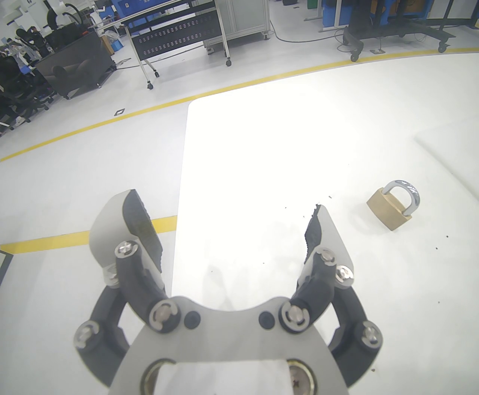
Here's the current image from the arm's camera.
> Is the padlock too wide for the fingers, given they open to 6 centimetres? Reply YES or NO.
NO
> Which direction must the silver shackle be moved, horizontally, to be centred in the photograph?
Left
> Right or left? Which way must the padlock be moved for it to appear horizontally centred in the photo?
Left
